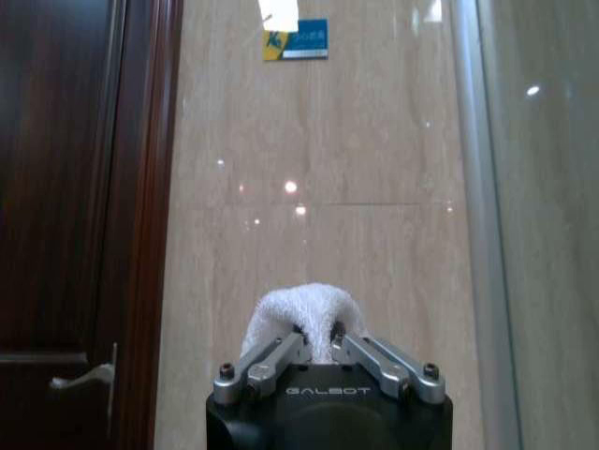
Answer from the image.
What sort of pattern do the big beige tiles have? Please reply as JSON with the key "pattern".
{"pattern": "faint streaky veins"}
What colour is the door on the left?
The door is a dark reddish brown.
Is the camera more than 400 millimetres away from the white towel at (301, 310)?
no
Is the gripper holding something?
Yes, it is.
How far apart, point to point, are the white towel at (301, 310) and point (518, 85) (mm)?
500
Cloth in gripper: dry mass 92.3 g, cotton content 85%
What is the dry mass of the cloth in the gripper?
92.3 g
